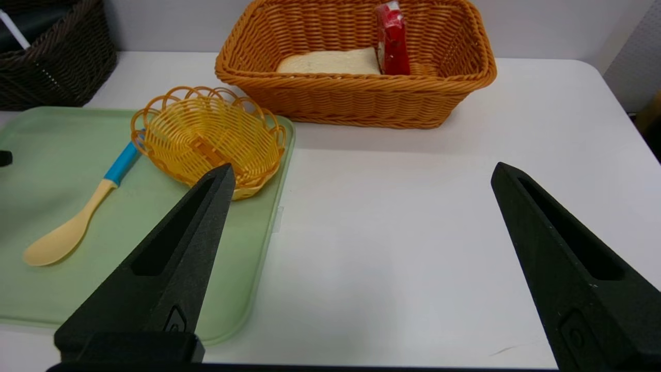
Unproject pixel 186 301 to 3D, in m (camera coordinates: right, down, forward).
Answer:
(-0.038, 0.028, 0.086)

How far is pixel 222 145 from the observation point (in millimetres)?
376

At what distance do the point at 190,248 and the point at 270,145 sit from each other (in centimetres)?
26.3

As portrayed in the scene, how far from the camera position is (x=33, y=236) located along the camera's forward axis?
0.329 meters

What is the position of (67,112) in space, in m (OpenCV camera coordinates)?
(-0.353, -0.104, 0.443)

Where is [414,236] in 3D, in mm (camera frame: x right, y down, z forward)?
(77, 43, 315)

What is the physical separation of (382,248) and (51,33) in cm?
44.8

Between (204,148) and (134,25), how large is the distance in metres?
0.298

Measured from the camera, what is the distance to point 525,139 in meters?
0.392

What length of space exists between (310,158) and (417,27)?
237mm

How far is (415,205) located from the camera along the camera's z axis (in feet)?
1.108

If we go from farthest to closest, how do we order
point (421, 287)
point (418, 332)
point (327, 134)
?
point (327, 134), point (421, 287), point (418, 332)

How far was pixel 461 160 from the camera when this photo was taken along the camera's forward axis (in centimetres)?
37.4

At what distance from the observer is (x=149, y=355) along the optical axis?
61 mm

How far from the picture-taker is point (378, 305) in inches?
10.81

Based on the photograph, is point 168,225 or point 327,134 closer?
point 168,225

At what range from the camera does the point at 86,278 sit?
299 mm

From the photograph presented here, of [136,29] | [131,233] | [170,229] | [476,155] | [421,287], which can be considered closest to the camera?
[170,229]

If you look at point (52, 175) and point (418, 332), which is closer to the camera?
point (418, 332)

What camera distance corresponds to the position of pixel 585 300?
0.073 m

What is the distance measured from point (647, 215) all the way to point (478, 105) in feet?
0.687

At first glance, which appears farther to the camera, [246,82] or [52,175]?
[52,175]
